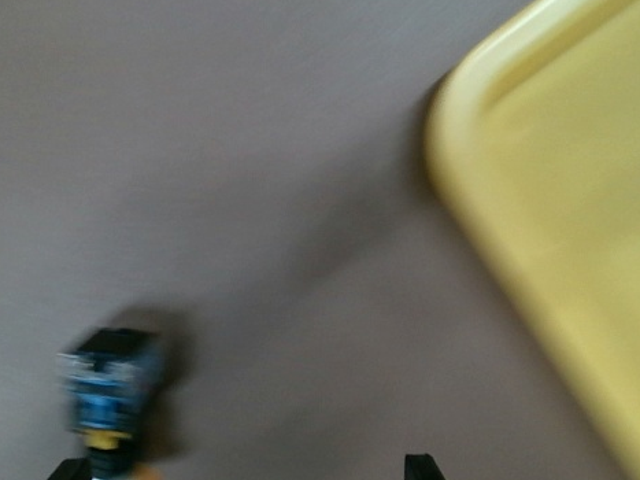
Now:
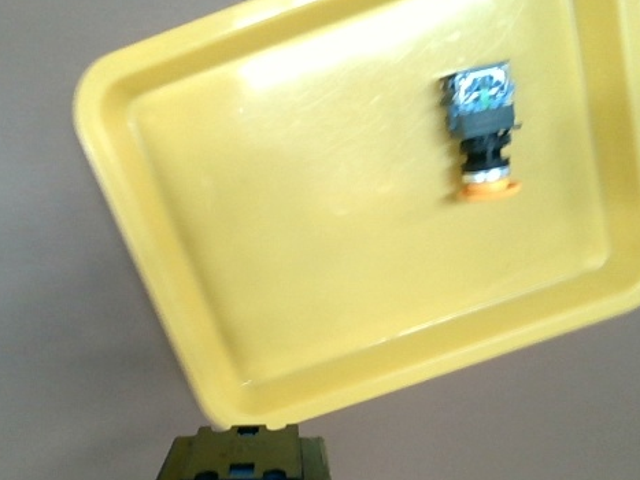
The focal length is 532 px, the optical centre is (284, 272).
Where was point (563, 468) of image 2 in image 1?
out of view
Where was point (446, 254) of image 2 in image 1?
out of view
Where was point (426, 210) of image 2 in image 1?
out of view
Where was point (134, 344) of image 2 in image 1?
[537, 470]
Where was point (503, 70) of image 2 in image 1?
out of view
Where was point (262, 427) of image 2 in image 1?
moved
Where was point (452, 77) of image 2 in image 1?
out of view
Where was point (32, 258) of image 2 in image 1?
[370, 382]
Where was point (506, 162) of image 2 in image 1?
out of view
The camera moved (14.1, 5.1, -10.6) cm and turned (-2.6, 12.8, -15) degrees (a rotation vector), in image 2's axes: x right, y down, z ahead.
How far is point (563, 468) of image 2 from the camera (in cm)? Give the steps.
In image 1: out of view, so can't triangulate
Depth ≈ 42.7 cm
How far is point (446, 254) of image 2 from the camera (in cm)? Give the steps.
In image 1: out of view, so can't triangulate
Depth ≈ 37.0 cm
